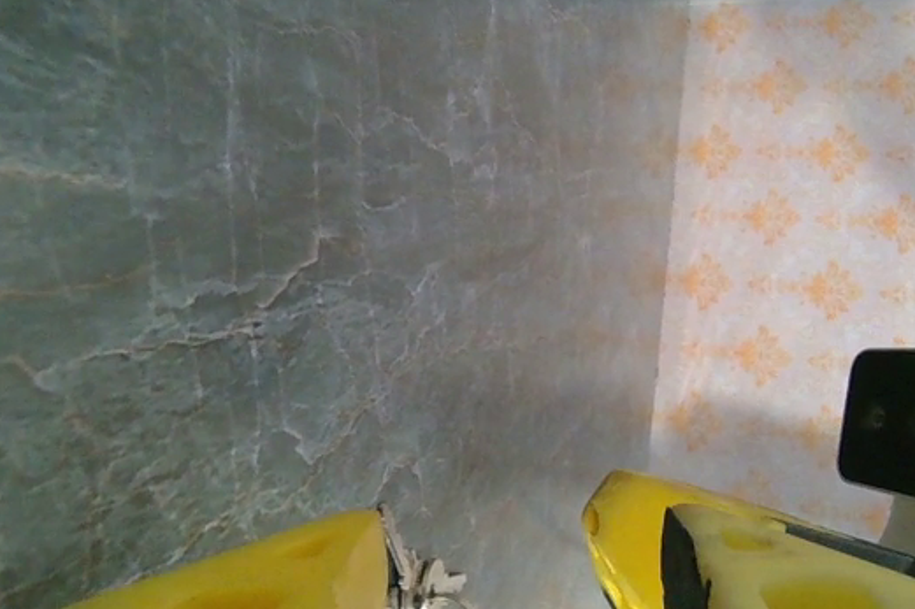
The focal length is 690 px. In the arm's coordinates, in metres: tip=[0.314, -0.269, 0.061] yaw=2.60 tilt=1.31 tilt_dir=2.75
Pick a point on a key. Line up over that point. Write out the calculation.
Key: pixel (417, 588)
Going straight down, the gripper lands at: (232, 492)
Gap right in the image ~ 0.053 m
Gap up in the image ~ -0.060 m
Image right, in the arm's axes = (cos(yaw), sin(yaw)) = (cos(2.60), sin(2.60)) = (-0.857, 0.516)
Image up, in the arm's axes = (-sin(yaw), cos(yaw)) = (-0.516, -0.857)
Move = gap right * image right + gap up * image up = 0.053 * (-0.857, 0.516) + (-0.060) * (-0.516, -0.857) = (-0.014, 0.079) m
New position = tip + move = (0.314, -0.269) + (-0.014, 0.079) = (0.300, -0.190) m
Distance to move = sqrt((-0.014)**2 + 0.079**2) = 0.080 m
Already lined up (within 0.02 m)? 0.080 >= 0.02, so no
